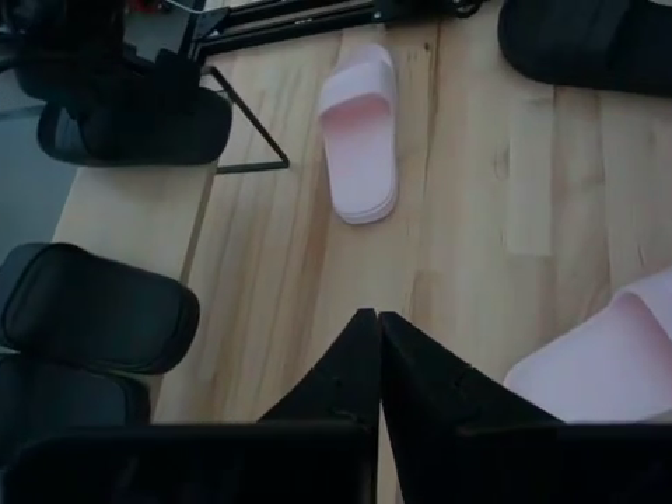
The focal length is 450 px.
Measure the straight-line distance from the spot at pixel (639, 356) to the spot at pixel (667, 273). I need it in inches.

approx. 2.8 inches

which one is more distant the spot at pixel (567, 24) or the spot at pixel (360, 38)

the spot at pixel (360, 38)

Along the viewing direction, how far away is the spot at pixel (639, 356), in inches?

approx. 14.4 inches

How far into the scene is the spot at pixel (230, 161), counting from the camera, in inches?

approx. 25.8 inches

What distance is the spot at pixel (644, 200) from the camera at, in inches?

approx. 17.4 inches

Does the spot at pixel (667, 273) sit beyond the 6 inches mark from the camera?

yes

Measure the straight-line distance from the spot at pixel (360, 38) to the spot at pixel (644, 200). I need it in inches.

approx. 16.9 inches

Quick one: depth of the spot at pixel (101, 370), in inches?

approx. 14.7 inches

